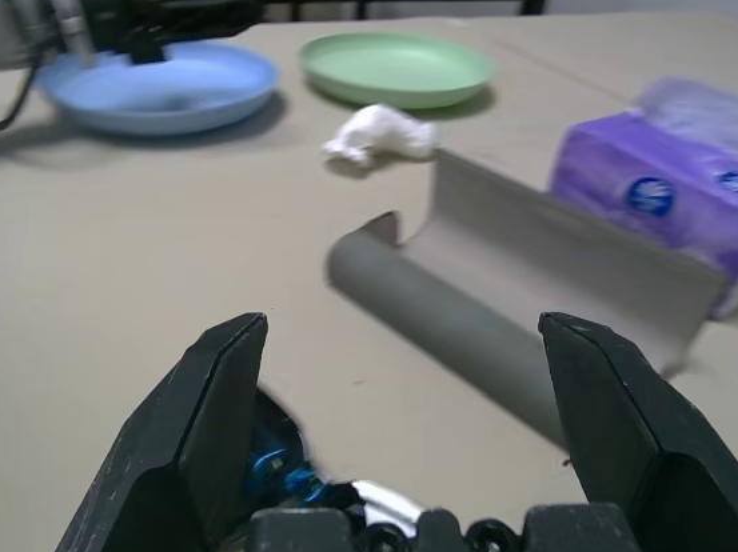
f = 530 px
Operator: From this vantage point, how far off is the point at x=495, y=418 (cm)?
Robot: Around 21.3 centimetres.
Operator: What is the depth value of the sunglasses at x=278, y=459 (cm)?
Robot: Around 17.0 centimetres.
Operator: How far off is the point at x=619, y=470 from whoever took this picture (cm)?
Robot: Around 8.7 centimetres.
